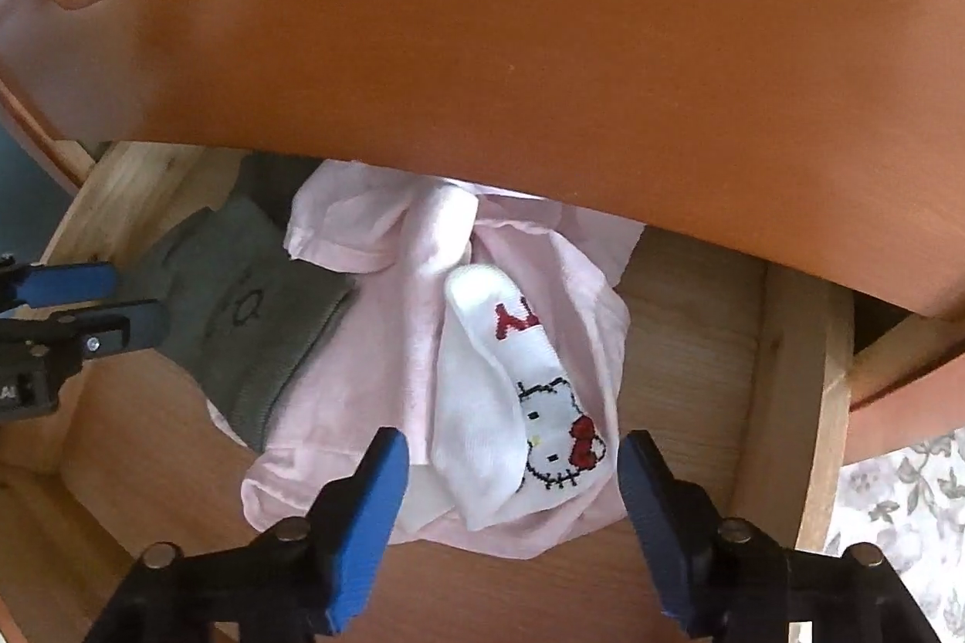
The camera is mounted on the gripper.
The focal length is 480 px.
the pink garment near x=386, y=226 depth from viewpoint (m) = 0.153
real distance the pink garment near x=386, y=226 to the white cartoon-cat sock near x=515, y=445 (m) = 0.082
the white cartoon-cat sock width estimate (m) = 0.042
